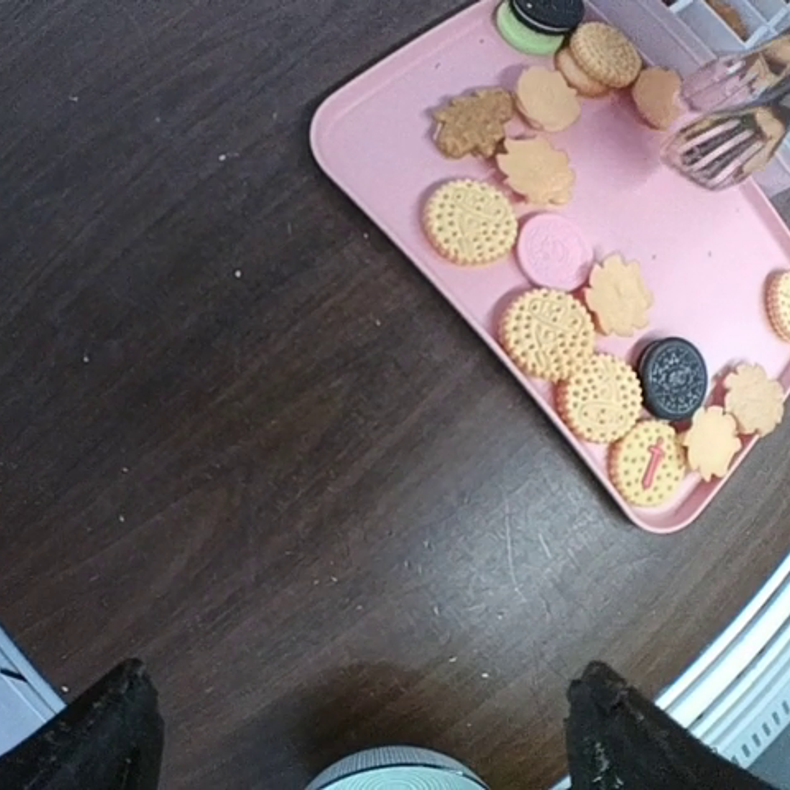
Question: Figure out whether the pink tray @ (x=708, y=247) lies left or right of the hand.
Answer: Right

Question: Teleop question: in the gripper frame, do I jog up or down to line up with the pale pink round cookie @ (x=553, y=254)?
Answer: Up

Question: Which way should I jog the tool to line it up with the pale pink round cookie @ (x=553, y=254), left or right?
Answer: Right

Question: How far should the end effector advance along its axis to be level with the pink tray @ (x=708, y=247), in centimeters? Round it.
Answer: 24 cm

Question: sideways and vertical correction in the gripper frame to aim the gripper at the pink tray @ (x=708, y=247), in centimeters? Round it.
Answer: 21 cm to the right / 6 cm up

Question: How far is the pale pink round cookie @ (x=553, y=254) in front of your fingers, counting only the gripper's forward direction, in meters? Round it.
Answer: 0.22 m

